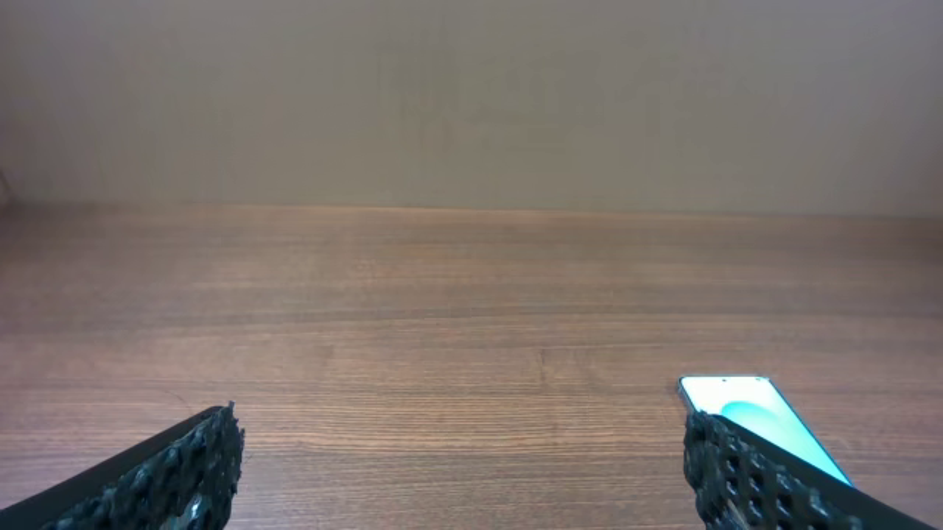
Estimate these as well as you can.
### Sideways move to line up with the phone, please. Roughly is fine.
Right 19 centimetres

### Would the gripper still be short of the phone after advancing 30 centimetres in the direction it points?
No

